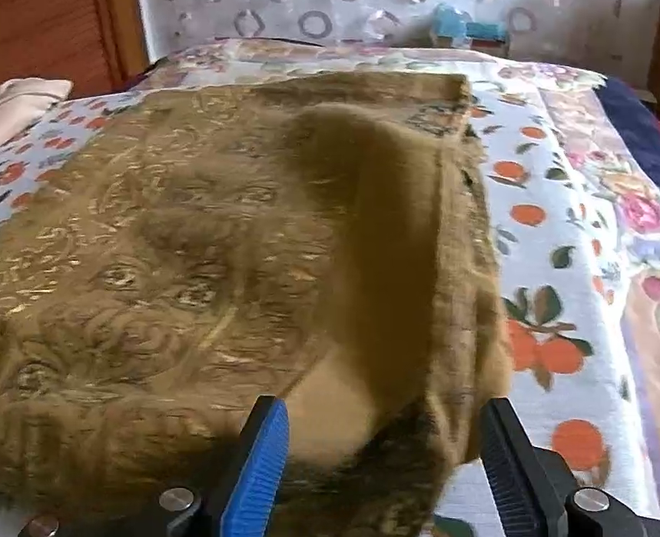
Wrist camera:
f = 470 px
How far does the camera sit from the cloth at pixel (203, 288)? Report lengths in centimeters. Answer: Around 21 cm.
